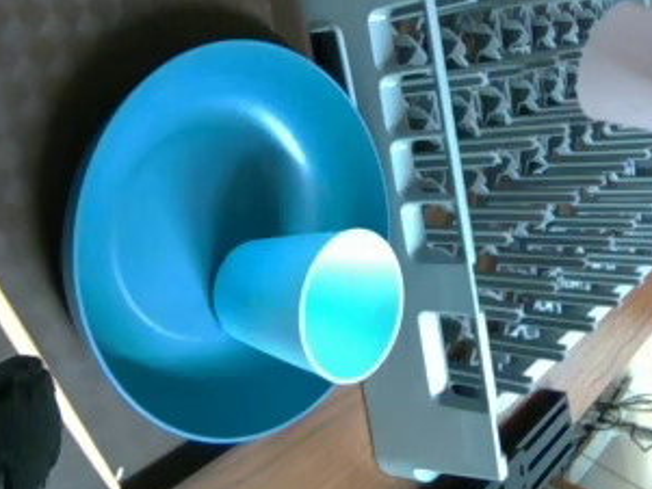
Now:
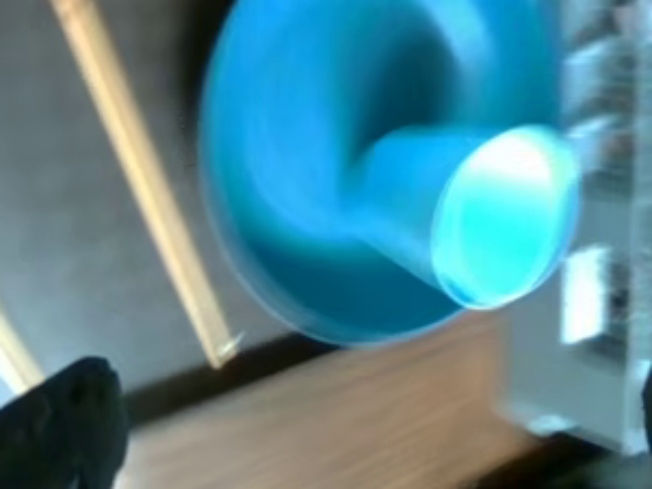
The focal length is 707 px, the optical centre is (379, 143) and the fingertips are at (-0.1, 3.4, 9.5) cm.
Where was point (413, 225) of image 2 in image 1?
[280, 319]
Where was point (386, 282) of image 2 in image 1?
[263, 378]
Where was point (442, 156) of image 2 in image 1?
[297, 253]
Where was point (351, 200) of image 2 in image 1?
[219, 308]
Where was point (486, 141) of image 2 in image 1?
[332, 241]
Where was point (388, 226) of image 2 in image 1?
[257, 324]
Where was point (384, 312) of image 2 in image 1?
[266, 405]
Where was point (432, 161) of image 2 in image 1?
[288, 259]
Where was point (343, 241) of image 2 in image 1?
[220, 345]
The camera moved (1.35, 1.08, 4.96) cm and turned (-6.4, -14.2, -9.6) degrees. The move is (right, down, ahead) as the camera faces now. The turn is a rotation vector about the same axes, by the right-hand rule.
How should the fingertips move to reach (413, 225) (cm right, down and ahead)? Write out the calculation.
Same point in image 1: (280, 319)
Lens distortion: small
With the camera's turn undone = (280, 319) rotated by (6.4, 14.2, 9.6) degrees = (435, 232)
Shift in x = 435 − 413 = 22 px
Pixels from centre = 435 − 379 = 56 px
Depth = (focal length × move right − pixels from centre × move ahead) ÷ shift = (707 × 1.35 − 56 × 4.96) ÷ 22 = (954.45 − 277.76) ÷ 22 = 676.69 ÷ 22 = 30.8 cm
Right of the camera = (x − centre x) × depth ÷ focal length = (413 − 379) × 30.8 ÷ 707 = 1.5 cm
Down from the camera = (y − centre y) × depth ÷ focal length = (225 − 143) × 30.8 ÷ 707 = 3.6 cm
From the fingertips = (right, down, depth) − fingertips = (1.5, 3.6, 30.8) − (-0.1, 3.4, 9.5) = (1.6, 0.2, 21.3) cm
Would the fingertips close on that exact spot? no
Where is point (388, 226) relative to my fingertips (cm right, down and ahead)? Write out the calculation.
Same point in image 1: (257, 324)
Lens distortion: small
With the camera's turn undone = (257, 324) rotated by (6.4, 14.2, 9.6) degrees = (413, 232)
Shift in x = 413 − 388 = 25 px
Pixels from centre = 413 − 379 = 34 px
Depth = (focal length × move right − pixels from centre × move ahead) ÷ shift = (707 × 1.35 − 34 × 4.96) ÷ 25 = (954.45 − 168.64) ÷ 25 = 785.81 ÷ 25 = 31.4 cm
Right of the camera = (x − centre x) × depth ÷ focal length = (388 − 379) × 31.4 ÷ 707 = 0.4 cm
Down from the camera = (y − centre y) × depth ÷ focal length = (226 − 143) × 31.4 ÷ 707 = 3.7 cm
From the fingertips = (right, down, depth) − fingertips = (0.4, 3.7, 31.4) − (-0.1, 3.4, 9.5) = (0.5, 0.3, 21.9) cm
Would the fingertips close on that exact spot? no
